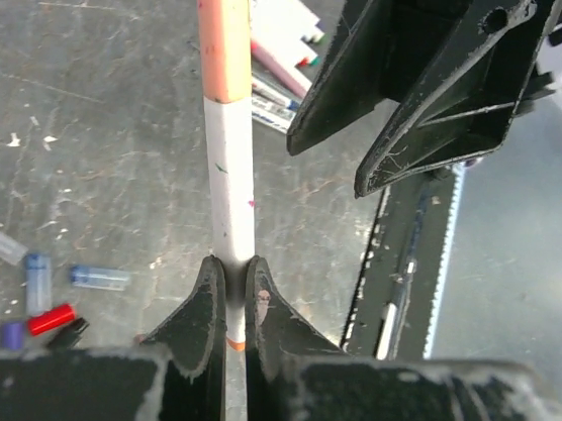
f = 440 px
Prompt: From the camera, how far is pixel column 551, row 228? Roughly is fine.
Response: 75 centimetres

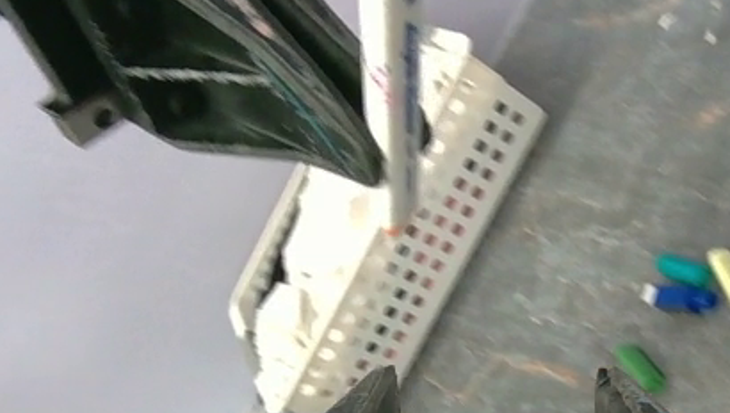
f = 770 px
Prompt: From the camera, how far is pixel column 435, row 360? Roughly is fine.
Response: 55 centimetres

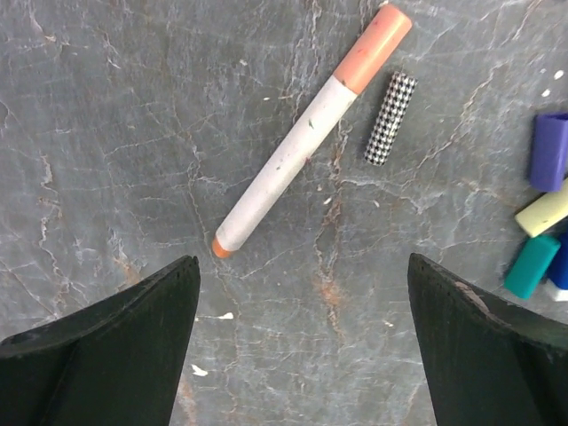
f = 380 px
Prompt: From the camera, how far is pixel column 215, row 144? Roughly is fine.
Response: 16 centimetres

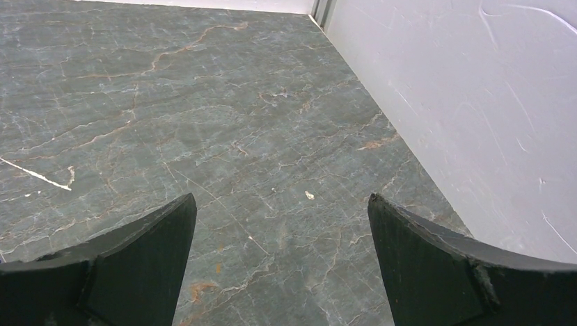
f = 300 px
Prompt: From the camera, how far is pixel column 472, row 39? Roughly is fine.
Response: 31 centimetres

